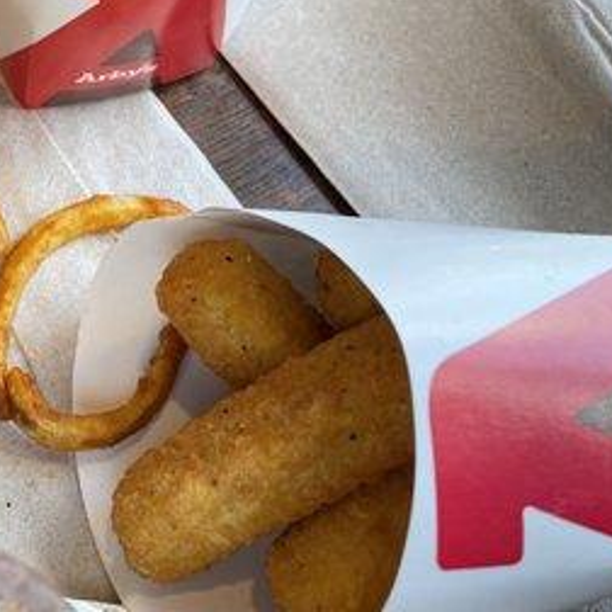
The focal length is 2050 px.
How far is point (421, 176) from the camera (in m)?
0.520
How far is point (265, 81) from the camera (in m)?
0.532
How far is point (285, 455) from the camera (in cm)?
42.7
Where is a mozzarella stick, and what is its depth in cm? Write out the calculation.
Pixel: (268, 455)
Endpoints: (125, 547), (404, 367)
Apparent size = sqrt((404 - 125)**2 + (547 - 367)**2) = 332 px
Physical size ~ 7.0 cm
Distance = focal length * physical size / apparent size = 2050 * 7.0 / 332 = 43.2 cm
